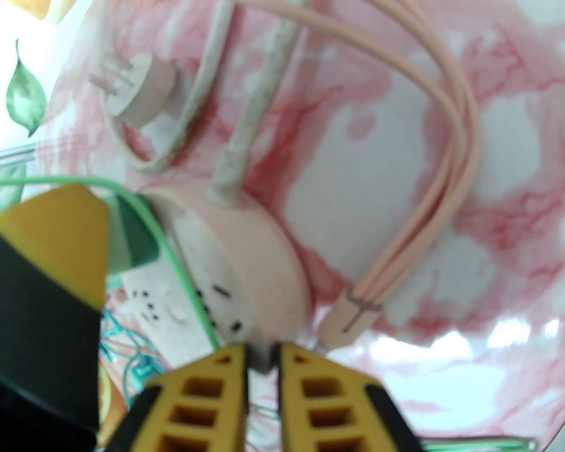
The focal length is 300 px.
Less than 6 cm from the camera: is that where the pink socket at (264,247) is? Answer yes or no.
No.
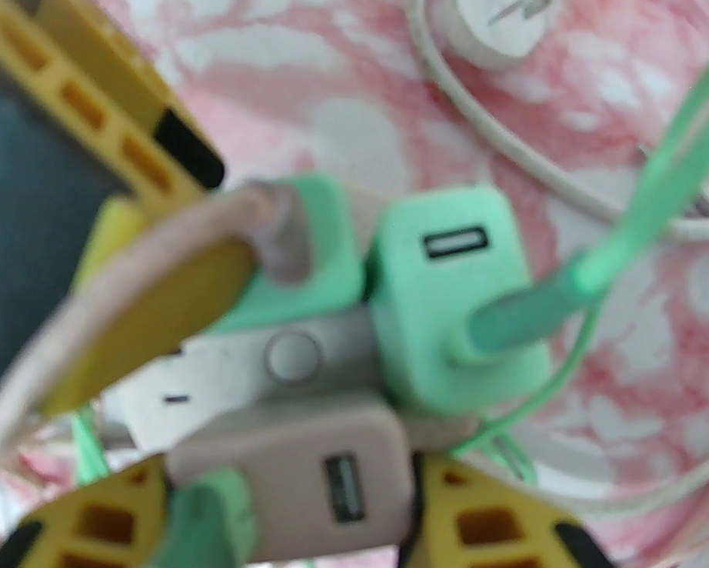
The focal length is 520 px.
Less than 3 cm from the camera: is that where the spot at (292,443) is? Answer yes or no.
No.
